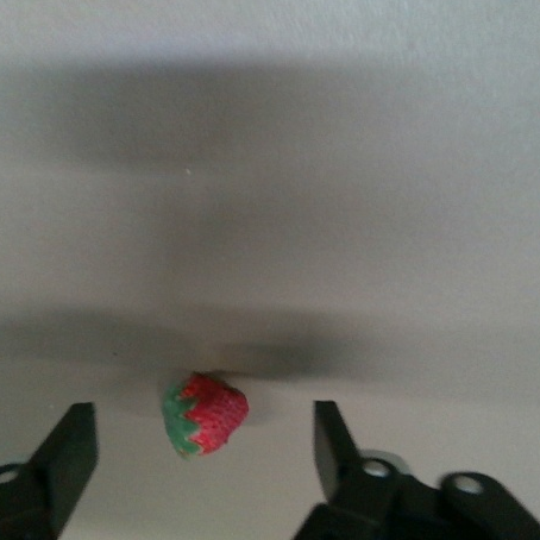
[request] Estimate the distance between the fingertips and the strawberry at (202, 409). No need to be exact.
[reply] The gap between the jaw tips and the strawberry at (202, 409) is about 2cm.
